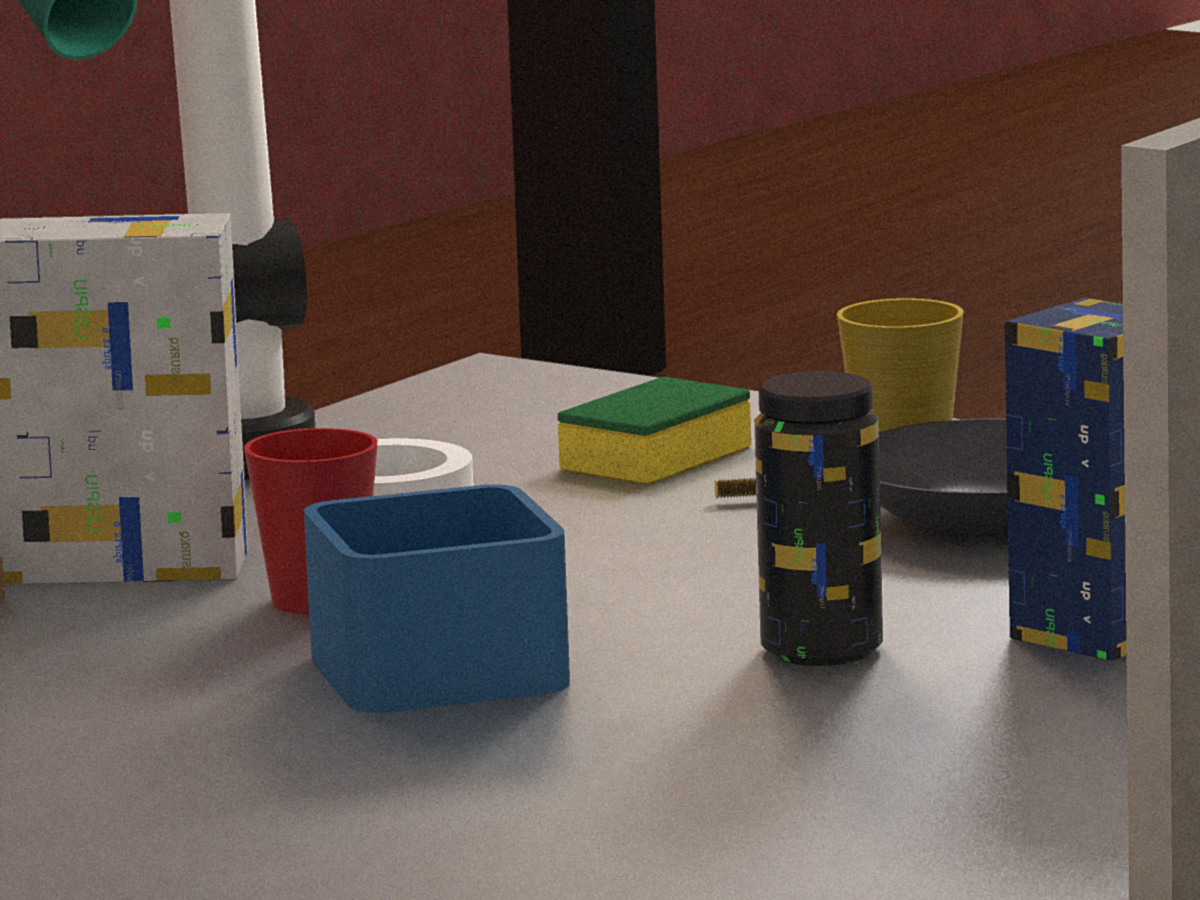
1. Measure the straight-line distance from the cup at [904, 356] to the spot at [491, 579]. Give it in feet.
1.6
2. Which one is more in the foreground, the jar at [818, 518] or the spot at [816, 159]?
jar at [818, 518]
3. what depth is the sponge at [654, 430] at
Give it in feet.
11.0
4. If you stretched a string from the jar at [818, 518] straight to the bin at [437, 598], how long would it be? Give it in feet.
0.7
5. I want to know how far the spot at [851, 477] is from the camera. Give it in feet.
9.7
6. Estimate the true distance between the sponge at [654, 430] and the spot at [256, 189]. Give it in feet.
0.9
